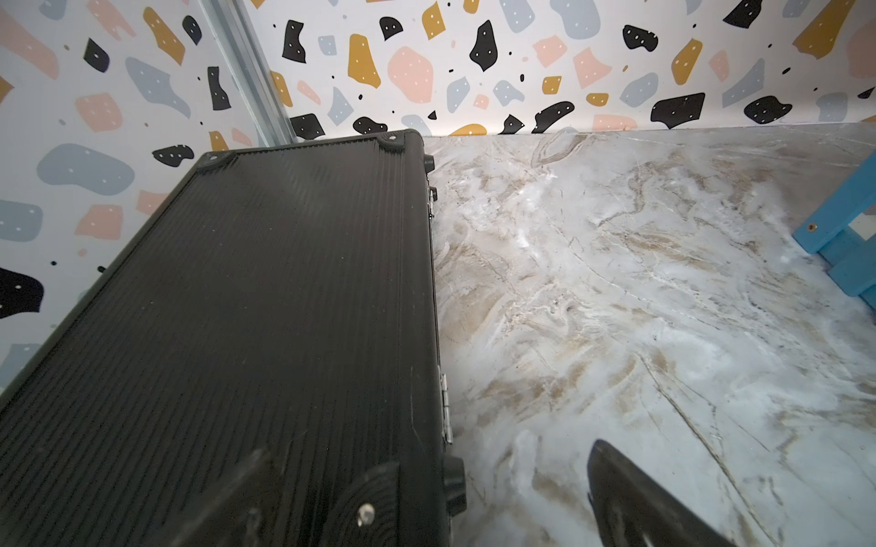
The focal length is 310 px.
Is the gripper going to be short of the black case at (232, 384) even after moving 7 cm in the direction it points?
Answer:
no
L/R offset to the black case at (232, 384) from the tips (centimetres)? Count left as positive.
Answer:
8.7
